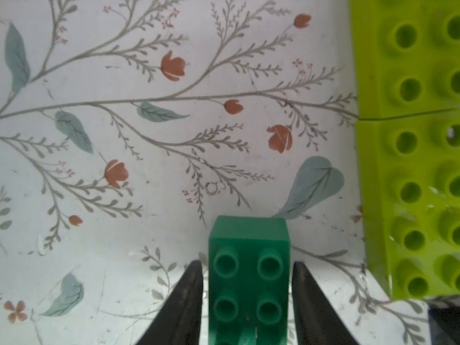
What's the fingertip-to-target distance if the target is the dark green lego brick at 248,286?
A. 28 mm B. 13 mm C. 57 mm
B.
